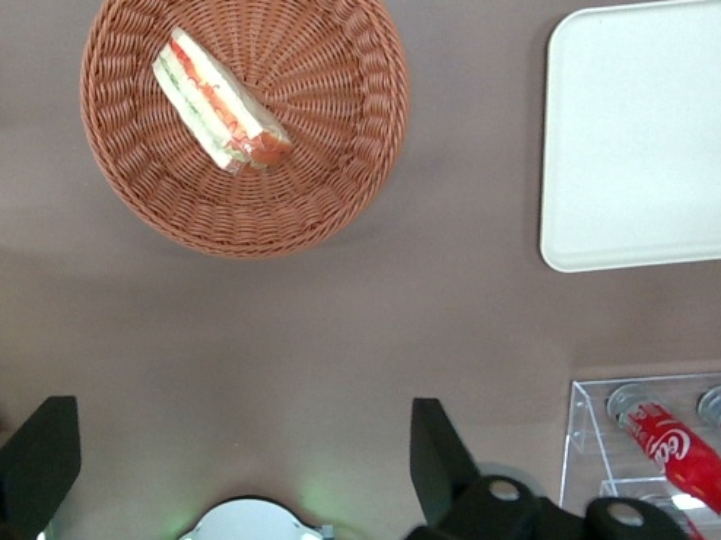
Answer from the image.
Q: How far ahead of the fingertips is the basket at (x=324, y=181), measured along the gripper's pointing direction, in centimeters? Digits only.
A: 41.0
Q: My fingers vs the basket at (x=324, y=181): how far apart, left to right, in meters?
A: right 0.048
